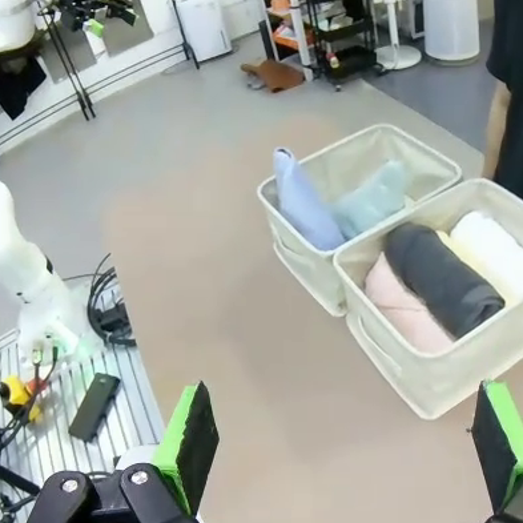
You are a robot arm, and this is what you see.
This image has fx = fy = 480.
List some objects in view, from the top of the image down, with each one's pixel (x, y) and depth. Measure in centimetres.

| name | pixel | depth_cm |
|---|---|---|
| brown bag | [277, 76] | 325.2 |
| white fabric storage basket | [342, 167] | 85.6 |
| light teal cloth | [383, 194] | 69.9 |
| blue rolled towel | [300, 202] | 74.2 |
| dark gray rolled towel | [459, 298] | 57.3 |
| pink rolled towel | [405, 310] | 65.8 |
| black rectangular device | [93, 407] | 85.1 |

